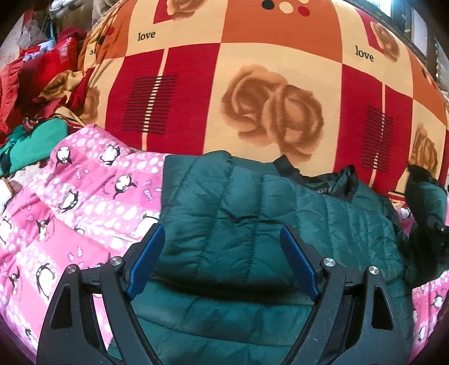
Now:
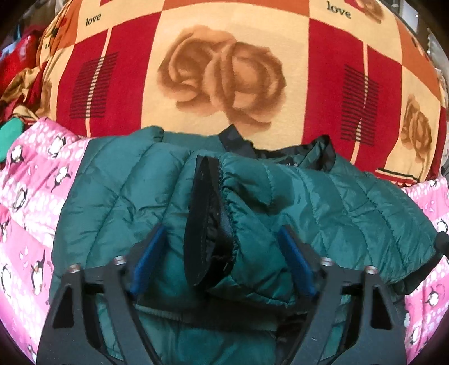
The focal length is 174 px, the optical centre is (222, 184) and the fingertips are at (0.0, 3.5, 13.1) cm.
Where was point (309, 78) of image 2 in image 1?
[340, 118]
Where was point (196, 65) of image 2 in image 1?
[256, 102]
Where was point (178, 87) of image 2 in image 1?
[240, 119]
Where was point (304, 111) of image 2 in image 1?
[336, 146]
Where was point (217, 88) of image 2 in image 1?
[272, 123]
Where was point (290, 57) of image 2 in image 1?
[328, 100]
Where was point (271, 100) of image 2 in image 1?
[312, 137]
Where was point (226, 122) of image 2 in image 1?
[278, 152]
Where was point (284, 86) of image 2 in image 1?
[323, 125]
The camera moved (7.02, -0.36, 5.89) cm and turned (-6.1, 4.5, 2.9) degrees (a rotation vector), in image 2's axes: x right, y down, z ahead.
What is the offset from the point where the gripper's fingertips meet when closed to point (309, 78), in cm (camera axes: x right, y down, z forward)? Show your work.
Same point in image 1: (340, 118)
Lens distortion: too large to triangulate
Estimated depth ≈ 21.2 cm
Right of the camera ≈ 13.8 cm
Down from the camera ≈ -16.8 cm
Offset = (right, down, depth) - fingertips = (13.8, -16.8, 21.2) - (0.0, 3.5, 13.1) = (13.8, -20.3, 8.1) cm
Is that point where the fingertips would close? no
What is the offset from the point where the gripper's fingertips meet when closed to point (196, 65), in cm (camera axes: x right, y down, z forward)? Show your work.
Same point in image 1: (256, 102)
Lens distortion: too large to triangulate
Estimated depth ≈ 21.7 cm
Right of the camera ≈ -3.9 cm
Down from the camera ≈ -18.1 cm
Offset = (right, down, depth) - fingertips = (-3.9, -18.1, 21.7) - (0.0, 3.5, 13.1) = (-3.9, -21.6, 8.6) cm
Is that point where the fingertips would close? no
